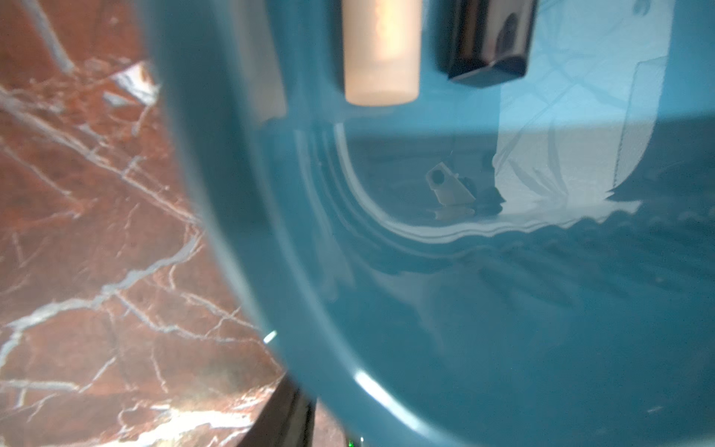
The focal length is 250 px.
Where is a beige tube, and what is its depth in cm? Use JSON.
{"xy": [381, 24], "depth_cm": 5.9}
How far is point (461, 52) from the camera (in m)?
0.068
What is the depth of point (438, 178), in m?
0.084
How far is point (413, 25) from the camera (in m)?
0.062
